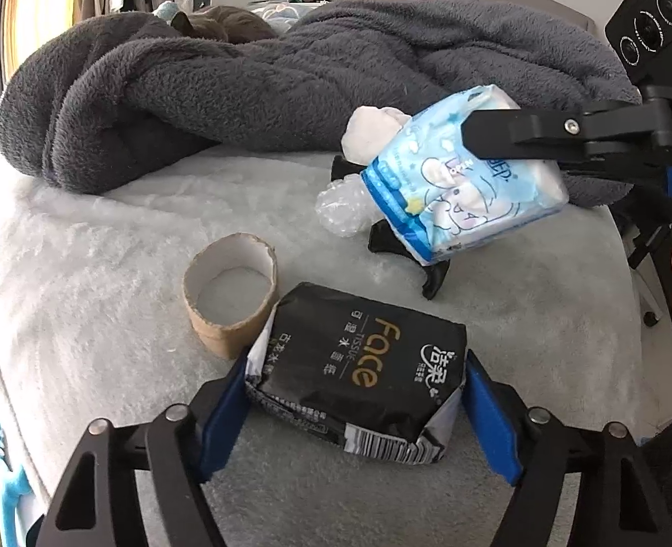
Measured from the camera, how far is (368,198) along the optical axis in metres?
0.168

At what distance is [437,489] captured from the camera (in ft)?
0.268

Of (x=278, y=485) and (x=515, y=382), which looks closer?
(x=278, y=485)

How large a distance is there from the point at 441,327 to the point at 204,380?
92 mm

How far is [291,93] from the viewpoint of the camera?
0.229 m

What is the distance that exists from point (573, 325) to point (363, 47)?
1.110ft

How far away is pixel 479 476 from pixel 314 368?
0.241ft

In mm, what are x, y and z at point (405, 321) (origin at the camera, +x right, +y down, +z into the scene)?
(25, 17, 108)

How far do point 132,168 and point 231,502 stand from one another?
0.838ft

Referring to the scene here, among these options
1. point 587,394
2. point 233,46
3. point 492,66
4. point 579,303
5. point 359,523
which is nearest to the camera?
point 359,523

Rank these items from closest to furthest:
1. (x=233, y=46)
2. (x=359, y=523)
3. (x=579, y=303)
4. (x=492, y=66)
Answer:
(x=359, y=523)
(x=579, y=303)
(x=233, y=46)
(x=492, y=66)

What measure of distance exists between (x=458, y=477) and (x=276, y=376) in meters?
0.073

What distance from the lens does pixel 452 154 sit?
9.9 centimetres

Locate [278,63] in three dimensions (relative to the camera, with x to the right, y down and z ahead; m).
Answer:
(-0.065, -0.221, 0.264)

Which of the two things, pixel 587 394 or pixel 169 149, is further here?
pixel 169 149

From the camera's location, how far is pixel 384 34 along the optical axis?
1.054 feet

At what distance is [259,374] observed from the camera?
0.093 meters

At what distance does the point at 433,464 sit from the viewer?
88 mm

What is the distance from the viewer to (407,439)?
80 mm

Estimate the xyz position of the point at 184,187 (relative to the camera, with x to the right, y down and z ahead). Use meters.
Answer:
(-0.119, -0.066, 0.211)

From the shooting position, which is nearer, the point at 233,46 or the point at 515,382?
the point at 515,382

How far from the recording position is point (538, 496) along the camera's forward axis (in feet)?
0.131

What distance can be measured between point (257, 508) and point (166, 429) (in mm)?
40
